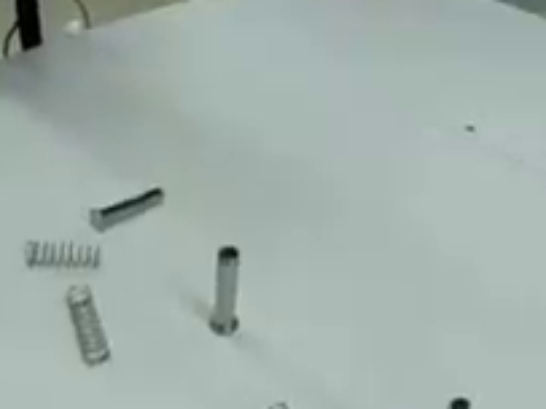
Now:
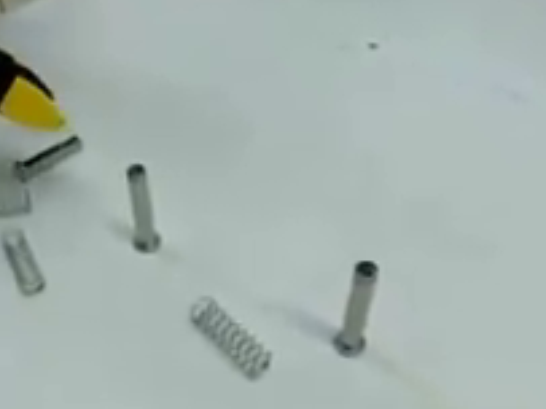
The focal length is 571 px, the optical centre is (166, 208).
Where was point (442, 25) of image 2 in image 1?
[536, 115]
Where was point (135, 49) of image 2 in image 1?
[225, 96]
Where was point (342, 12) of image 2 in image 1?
[439, 85]
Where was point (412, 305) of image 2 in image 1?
out of view
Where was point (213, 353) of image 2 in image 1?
out of view
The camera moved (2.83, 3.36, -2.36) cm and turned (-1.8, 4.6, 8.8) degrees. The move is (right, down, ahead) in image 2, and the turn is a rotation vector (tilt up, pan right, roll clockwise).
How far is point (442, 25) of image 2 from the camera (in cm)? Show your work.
Same point in image 1: (536, 115)
Lens distortion: too large to triangulate
Depth ≈ 60.6 cm
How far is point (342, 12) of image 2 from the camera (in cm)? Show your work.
Same point in image 1: (439, 85)
Lens distortion: too large to triangulate
Depth ≈ 64.9 cm
